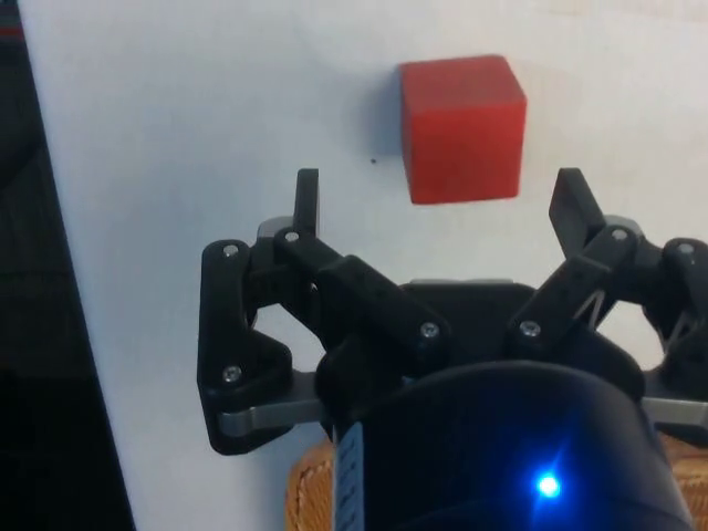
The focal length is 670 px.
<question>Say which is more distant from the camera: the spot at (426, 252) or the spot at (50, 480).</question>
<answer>spot at (50, 480)</answer>
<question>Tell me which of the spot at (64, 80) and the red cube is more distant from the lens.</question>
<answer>spot at (64, 80)</answer>
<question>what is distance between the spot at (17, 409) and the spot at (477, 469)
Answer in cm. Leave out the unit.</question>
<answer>163.5</answer>
